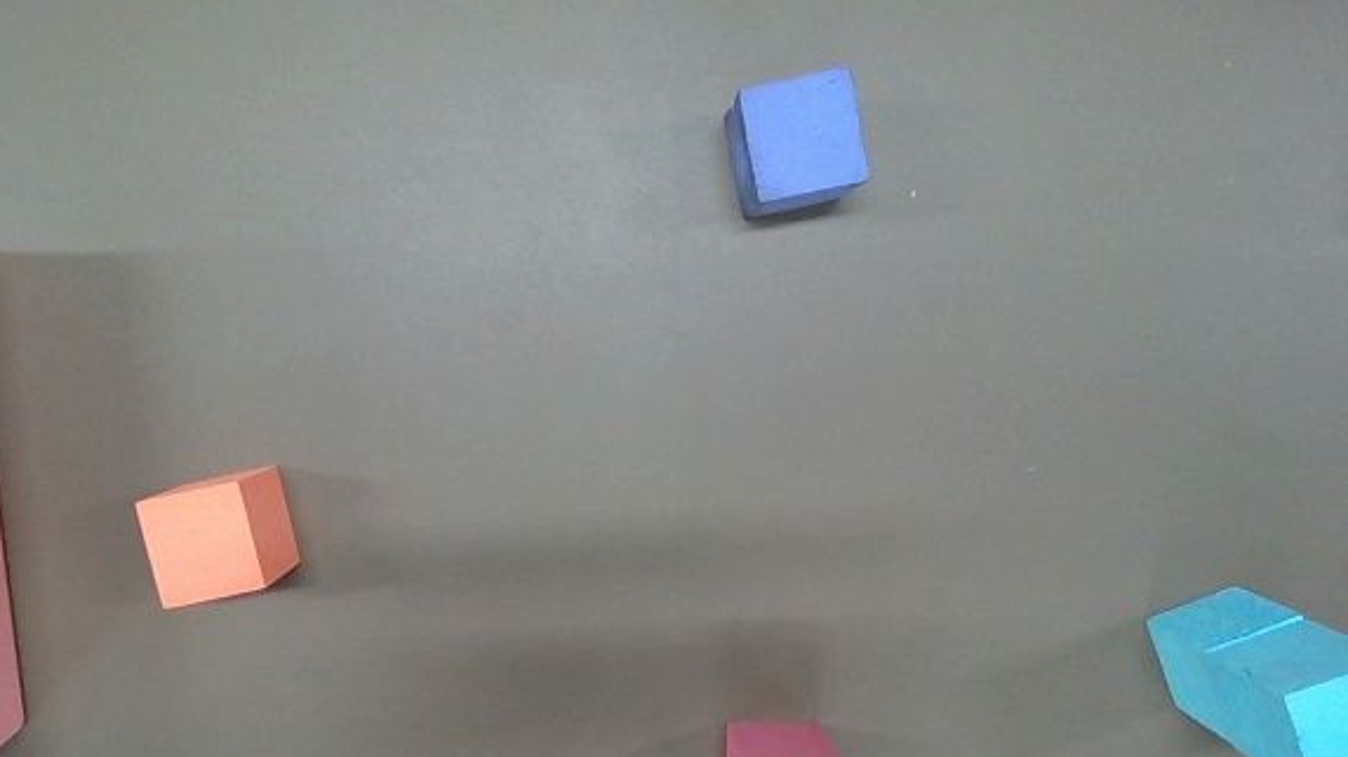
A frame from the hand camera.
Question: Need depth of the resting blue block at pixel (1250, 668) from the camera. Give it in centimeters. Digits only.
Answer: 48

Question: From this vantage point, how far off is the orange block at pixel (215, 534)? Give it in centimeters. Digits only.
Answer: 50

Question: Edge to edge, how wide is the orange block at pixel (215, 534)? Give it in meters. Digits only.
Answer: 0.08

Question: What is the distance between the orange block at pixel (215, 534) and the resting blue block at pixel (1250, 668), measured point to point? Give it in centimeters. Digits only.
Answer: 56

